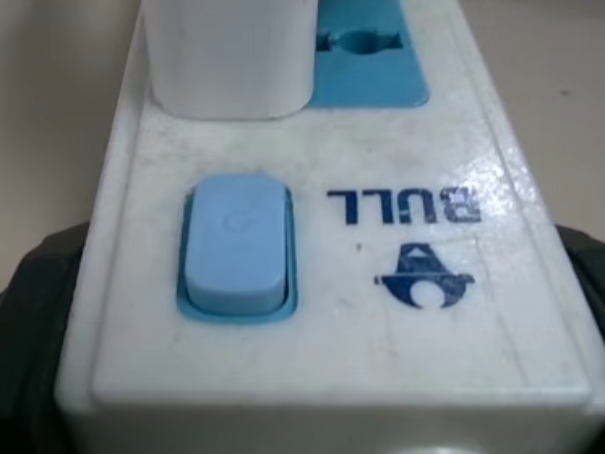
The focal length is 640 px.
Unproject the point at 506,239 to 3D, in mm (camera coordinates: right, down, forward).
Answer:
(23, 1, 77)

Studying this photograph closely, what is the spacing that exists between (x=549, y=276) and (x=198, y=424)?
0.041m

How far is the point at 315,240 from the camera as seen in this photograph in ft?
0.245

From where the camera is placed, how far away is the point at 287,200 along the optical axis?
0.077 metres

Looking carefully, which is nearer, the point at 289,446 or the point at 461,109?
the point at 289,446

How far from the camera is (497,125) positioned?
90mm

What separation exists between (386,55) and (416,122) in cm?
1.5

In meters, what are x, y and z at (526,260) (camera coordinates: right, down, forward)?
(0.025, 0.004, 0.075)

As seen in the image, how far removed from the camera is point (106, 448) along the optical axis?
6.7cm

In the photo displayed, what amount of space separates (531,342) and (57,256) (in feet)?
0.182

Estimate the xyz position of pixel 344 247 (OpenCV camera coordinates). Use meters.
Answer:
(0.005, 0.002, 0.074)

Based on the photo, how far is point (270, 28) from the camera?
0.254 ft

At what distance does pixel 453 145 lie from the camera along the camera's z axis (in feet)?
0.283

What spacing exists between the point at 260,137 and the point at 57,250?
0.030m

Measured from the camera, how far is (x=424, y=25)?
106 millimetres

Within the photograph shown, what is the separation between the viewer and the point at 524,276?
0.073 m

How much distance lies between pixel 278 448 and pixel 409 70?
0.187ft

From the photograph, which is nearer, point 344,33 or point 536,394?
point 536,394

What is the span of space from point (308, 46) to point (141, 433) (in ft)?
0.170

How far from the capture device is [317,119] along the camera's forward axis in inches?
3.45
